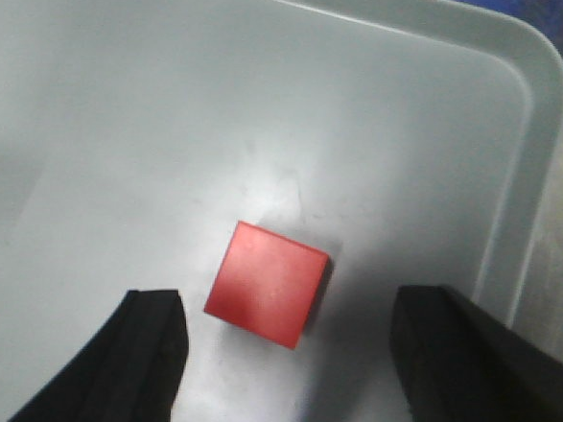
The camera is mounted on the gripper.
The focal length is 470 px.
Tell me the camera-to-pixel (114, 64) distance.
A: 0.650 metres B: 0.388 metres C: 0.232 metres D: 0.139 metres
C

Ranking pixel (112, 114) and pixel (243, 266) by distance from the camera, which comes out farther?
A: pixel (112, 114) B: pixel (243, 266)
A

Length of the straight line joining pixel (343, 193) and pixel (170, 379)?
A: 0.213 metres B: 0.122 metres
B

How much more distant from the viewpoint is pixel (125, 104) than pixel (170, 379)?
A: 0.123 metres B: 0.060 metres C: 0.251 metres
A

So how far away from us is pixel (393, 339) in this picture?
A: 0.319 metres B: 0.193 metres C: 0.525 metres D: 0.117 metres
D

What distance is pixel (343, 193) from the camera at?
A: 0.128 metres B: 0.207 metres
B

